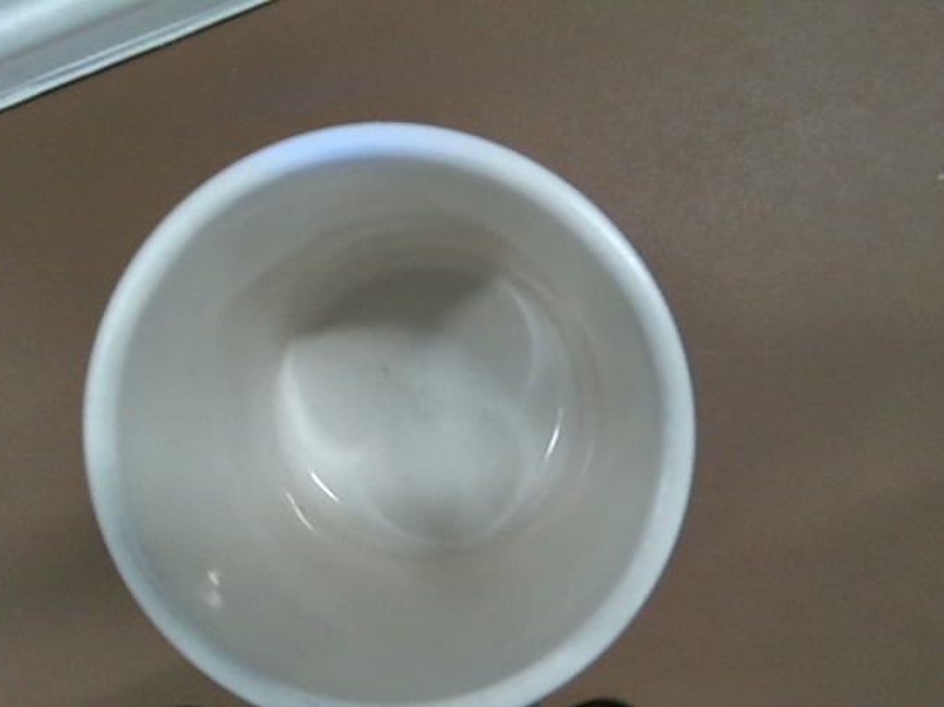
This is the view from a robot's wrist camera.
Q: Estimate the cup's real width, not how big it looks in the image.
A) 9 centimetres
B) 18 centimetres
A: A
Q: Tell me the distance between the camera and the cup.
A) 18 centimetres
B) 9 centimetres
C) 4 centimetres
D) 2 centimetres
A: A
